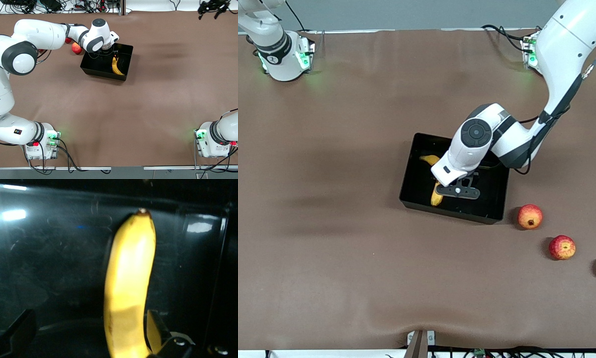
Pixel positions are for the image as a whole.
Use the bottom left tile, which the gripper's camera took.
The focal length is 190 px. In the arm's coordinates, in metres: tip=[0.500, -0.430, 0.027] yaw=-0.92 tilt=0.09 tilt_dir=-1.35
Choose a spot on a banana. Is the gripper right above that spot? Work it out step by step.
Banana: pixel (131, 276)
Going straight down, the gripper lands at: (90, 305)
Error right in the image ~ 0.033 m
Error up in the image ~ 0.039 m
Image right, in the arm's axes = (cos(yaw), sin(yaw)) = (cos(-0.92), sin(-0.92)) = (0.606, -0.796)
Image up, in the arm's axes = (-sin(yaw), cos(yaw)) = (0.796, 0.606)
Move = error right * image right + error up * image up = 0.033 * (0.606, -0.796) + 0.039 * (0.796, 0.606) = (0.051, -0.003) m
Goal = tip + move = (0.500, -0.430) + (0.051, -0.003) = (0.551, -0.433) m
Length of the move = sqrt(0.051**2 + (-0.003)**2) = 0.051 m
Lined up (within 0.02 m)? 0.051 >= 0.02, so no
